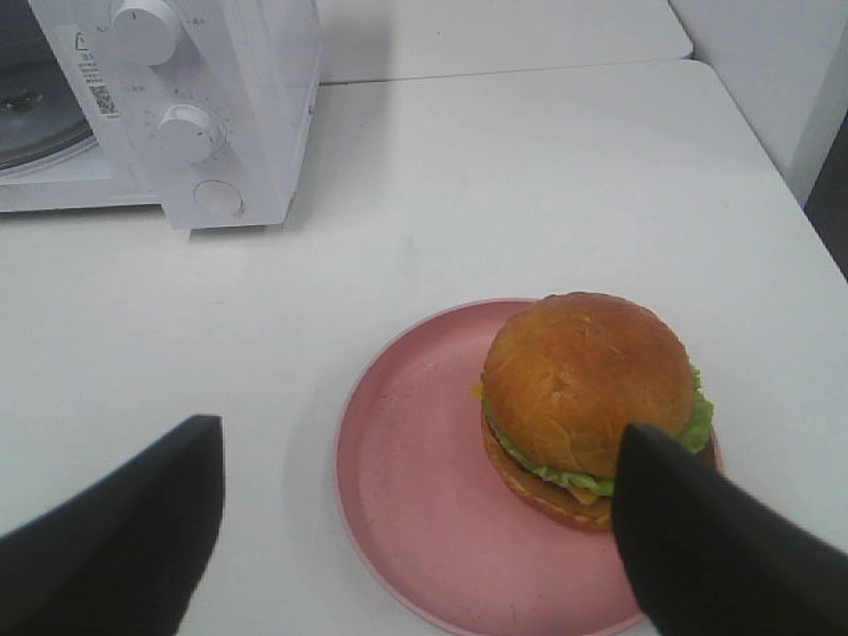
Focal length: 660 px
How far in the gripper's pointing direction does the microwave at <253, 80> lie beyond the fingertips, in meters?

0.387m.

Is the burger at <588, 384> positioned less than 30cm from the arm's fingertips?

Yes.

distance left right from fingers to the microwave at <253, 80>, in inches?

Left by 4.4in.

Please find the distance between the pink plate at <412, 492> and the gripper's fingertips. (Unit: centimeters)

26.5cm.

